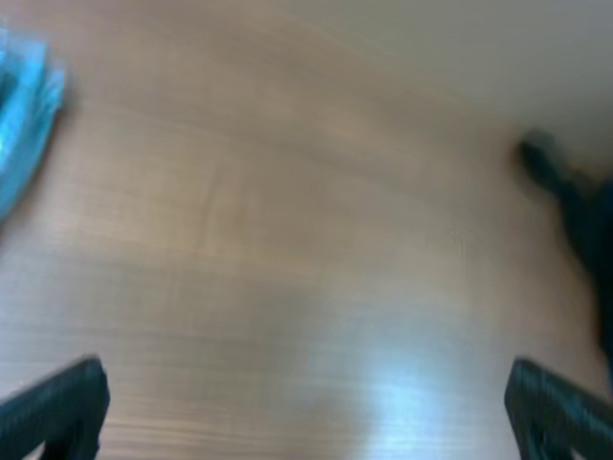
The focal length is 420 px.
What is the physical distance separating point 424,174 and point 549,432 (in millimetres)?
541

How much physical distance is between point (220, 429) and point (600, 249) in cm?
67.7

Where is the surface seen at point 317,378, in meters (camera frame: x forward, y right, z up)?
(0.400, 0.010, -0.144)

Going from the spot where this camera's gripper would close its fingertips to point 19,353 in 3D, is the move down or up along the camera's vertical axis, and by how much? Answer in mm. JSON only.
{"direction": "down", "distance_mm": 55}

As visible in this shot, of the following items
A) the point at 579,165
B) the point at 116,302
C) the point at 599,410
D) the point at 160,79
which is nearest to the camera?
the point at 599,410

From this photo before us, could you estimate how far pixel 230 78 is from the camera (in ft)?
1.595

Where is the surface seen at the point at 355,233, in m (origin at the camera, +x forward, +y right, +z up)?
(0.490, 0.058, -0.004)

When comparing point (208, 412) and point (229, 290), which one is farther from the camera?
point (229, 290)

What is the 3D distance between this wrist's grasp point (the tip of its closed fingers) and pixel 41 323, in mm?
295

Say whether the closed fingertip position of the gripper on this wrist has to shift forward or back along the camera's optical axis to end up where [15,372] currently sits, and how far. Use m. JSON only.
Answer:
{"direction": "forward", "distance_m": 0.197}

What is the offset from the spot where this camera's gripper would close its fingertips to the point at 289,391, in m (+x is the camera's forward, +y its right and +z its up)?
(0.287, -0.016, -0.115)

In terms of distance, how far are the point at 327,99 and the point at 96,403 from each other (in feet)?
1.685

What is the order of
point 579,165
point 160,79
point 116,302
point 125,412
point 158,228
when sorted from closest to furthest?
point 125,412, point 116,302, point 158,228, point 160,79, point 579,165

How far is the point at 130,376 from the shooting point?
0.325 m

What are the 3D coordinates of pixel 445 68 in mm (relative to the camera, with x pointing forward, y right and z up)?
(637, 214, 250)

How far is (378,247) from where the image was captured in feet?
1.641

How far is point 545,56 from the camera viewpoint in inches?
23.85

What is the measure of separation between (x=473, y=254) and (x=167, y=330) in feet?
1.387

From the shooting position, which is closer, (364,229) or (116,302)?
(116,302)

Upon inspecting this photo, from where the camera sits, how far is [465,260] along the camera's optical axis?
1.863 ft

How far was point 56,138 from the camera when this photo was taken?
366 millimetres

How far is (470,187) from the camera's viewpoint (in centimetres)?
63.4

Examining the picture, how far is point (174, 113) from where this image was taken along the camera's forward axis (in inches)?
17.05

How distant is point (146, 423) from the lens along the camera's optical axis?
1.045ft

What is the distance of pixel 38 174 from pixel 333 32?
1.401 ft

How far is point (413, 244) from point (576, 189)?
0.403 meters

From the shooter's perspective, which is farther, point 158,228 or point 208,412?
point 158,228
